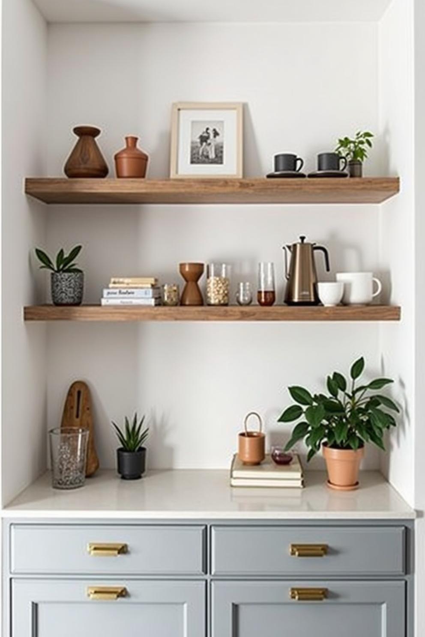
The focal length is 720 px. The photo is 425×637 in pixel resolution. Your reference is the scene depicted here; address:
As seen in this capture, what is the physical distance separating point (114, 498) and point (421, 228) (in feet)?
4.12

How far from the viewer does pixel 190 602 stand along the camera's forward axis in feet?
6.97

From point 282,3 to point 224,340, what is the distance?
118cm

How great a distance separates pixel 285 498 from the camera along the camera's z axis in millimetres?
2268

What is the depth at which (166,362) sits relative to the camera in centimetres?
264

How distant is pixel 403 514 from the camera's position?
6.95 ft

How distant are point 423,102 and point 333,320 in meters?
0.72

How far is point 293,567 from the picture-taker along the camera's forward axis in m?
2.11

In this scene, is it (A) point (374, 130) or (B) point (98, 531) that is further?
(A) point (374, 130)

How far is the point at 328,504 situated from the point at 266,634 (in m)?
0.42

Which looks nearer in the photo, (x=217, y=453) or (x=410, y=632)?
(x=410, y=632)

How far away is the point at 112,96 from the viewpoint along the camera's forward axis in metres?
2.64

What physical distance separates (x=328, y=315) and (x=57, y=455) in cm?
99

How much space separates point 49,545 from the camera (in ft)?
7.00

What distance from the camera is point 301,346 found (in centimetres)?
263

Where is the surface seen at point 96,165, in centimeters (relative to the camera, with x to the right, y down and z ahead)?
(-40, -52, 245)

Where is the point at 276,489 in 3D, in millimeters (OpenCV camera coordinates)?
(210, 561, 2361)

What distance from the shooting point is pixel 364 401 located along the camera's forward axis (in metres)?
2.56

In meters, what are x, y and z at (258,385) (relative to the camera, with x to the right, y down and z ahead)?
(0.17, 0.25, 2.63)

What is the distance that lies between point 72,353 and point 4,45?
1076 millimetres
